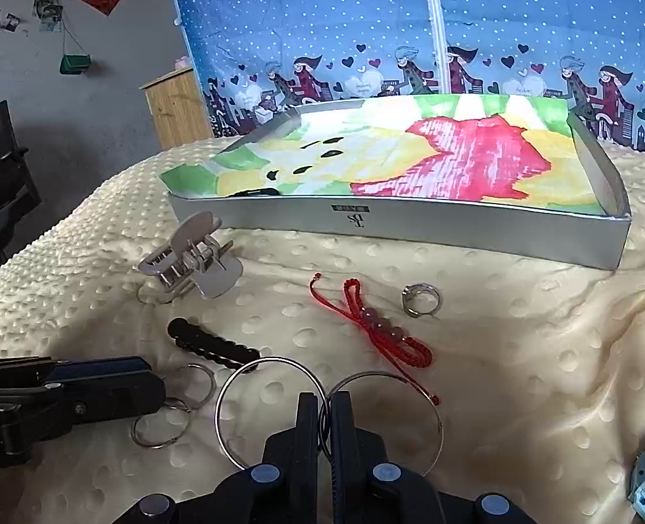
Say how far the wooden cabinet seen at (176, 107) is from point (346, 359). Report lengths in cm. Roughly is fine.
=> 154 centimetres
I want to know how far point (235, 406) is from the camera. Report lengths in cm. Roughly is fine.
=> 14 centimetres
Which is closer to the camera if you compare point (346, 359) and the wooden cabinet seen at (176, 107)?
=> Point (346, 359)
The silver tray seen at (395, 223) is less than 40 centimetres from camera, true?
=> Yes
